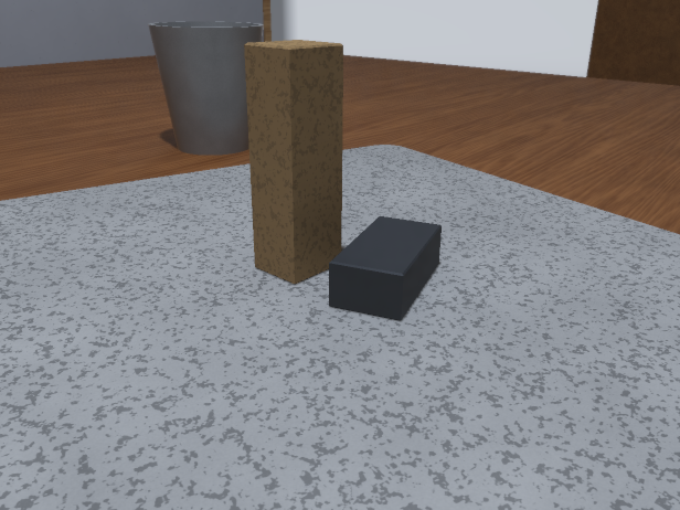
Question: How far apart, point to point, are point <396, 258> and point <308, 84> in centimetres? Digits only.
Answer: 7.6

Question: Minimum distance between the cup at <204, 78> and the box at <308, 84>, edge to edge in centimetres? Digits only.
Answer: 18.6

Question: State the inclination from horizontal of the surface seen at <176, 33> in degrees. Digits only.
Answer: 82

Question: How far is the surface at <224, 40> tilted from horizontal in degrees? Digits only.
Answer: 82

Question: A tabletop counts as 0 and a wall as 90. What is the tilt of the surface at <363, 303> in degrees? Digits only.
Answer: 90

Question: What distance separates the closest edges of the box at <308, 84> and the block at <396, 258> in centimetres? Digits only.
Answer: 1.1

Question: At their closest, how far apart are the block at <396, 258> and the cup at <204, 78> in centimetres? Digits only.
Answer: 21.4

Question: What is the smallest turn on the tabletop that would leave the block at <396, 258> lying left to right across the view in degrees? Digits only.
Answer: 67

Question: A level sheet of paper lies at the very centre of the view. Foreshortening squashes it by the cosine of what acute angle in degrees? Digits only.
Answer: 67

